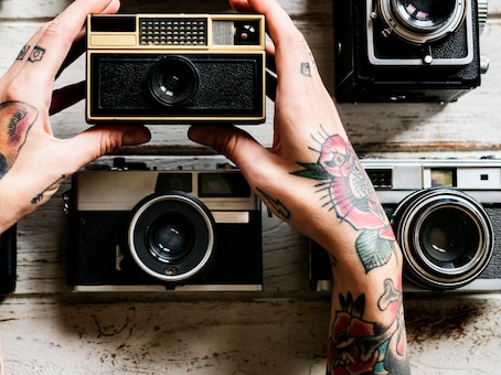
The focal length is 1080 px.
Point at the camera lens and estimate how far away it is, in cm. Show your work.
Pixel: (443, 237)
Edges: (416, 192), (468, 282)
Apparent size = √((468 - 416)² + (282 - 192)²) = 104 px
Actual size ≈ 6.6 cm
Depth = focal length × actual size / apparent size = 1080 × 6.6 / 104 = 68.5 cm
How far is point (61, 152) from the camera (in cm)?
63.7
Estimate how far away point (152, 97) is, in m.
0.637
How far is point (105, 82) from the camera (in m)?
0.638
